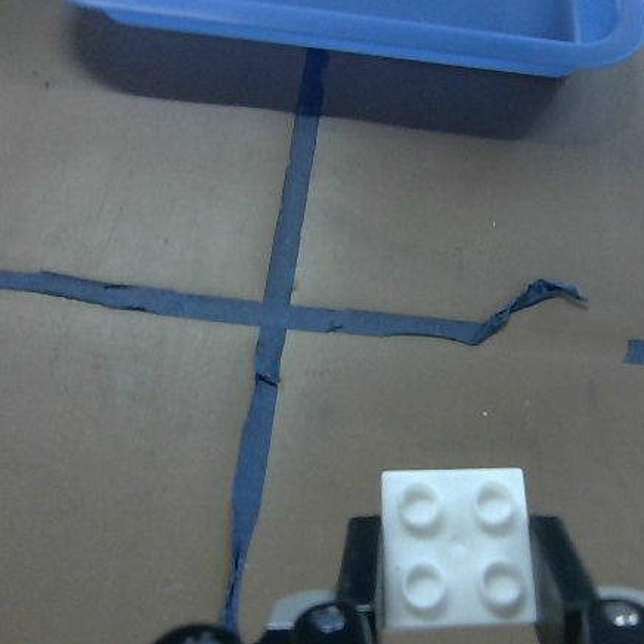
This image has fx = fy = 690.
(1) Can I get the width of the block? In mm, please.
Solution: 31
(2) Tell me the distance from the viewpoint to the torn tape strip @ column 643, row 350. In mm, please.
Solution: 267
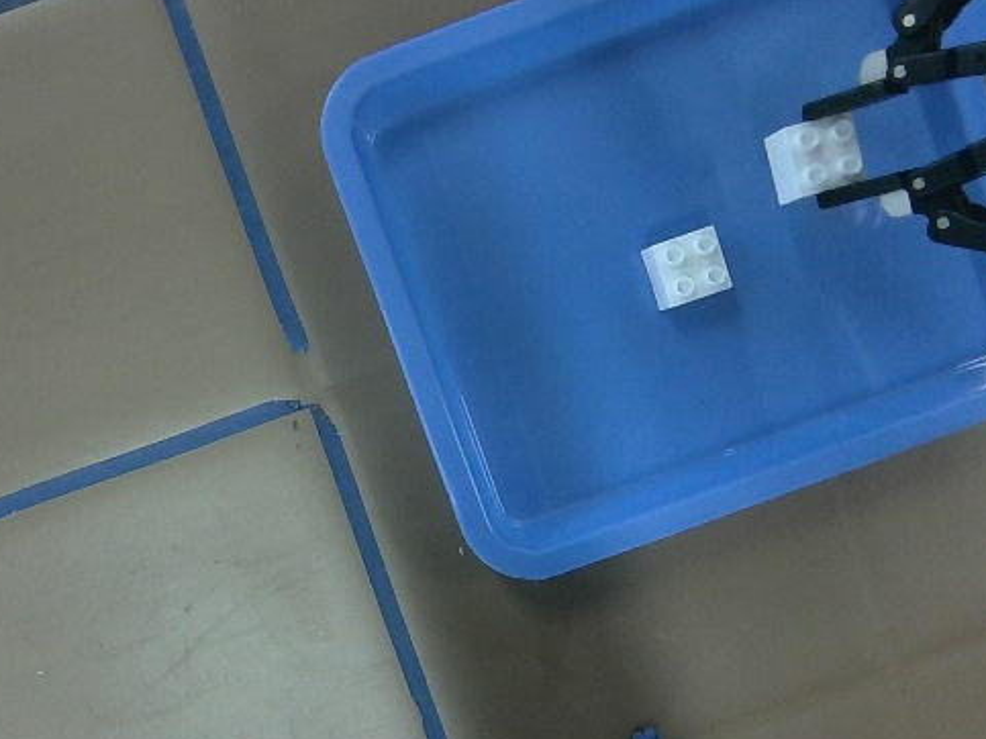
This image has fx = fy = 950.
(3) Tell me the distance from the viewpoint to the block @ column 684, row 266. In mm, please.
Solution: 465
